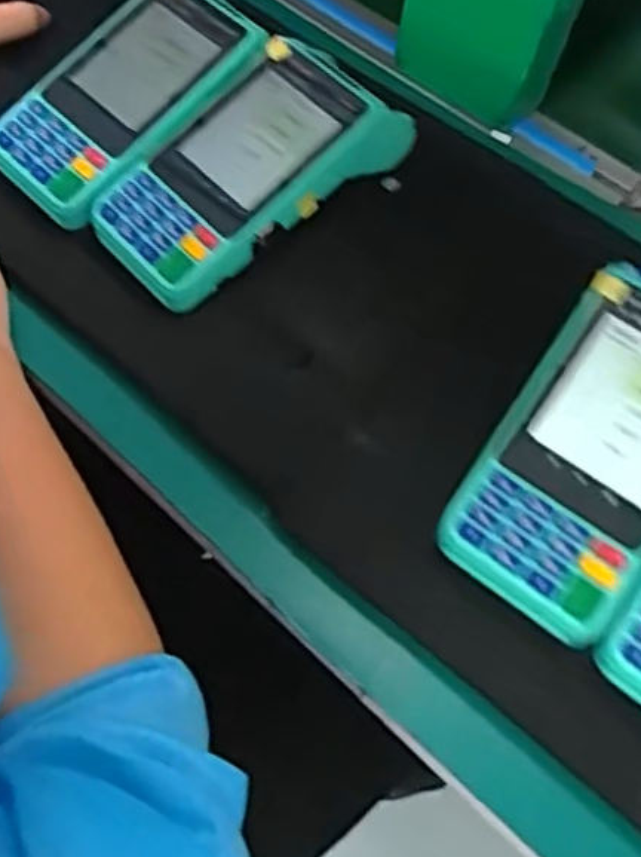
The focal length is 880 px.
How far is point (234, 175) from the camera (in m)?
0.43
